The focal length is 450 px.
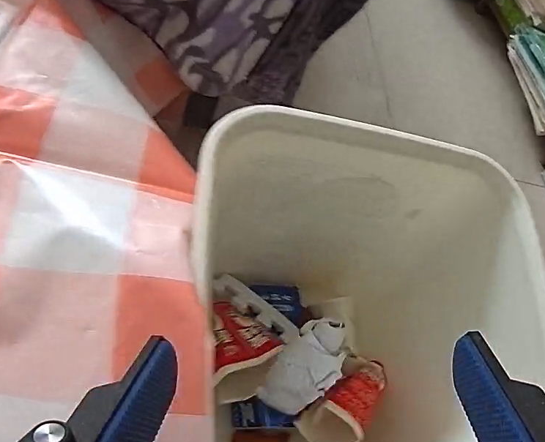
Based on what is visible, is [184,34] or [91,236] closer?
[91,236]

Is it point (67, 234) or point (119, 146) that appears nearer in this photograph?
point (67, 234)

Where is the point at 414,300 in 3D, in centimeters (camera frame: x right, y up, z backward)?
(12.7, -7.2, -38.8)

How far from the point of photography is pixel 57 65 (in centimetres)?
24.2

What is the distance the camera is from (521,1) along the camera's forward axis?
0.772 m

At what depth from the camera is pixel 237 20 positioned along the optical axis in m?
0.321

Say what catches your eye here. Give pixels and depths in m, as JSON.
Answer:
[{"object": "crumpled grey paper", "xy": [307, 373], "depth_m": 0.384}, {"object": "red wrappers", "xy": [245, 344], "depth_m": 0.374}]

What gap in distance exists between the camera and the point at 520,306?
265 mm

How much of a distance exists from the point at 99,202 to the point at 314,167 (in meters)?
0.139

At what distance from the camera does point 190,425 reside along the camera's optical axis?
0.162 meters

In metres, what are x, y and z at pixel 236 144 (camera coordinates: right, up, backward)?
(-0.020, 0.043, -0.252)

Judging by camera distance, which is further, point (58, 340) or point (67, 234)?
point (67, 234)

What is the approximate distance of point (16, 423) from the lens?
5.78 inches

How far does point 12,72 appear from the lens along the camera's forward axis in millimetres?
226

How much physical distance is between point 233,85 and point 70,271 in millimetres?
253

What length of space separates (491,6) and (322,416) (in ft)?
3.265

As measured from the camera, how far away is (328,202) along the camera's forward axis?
1.059 ft

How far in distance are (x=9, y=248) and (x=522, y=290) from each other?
11.81 inches
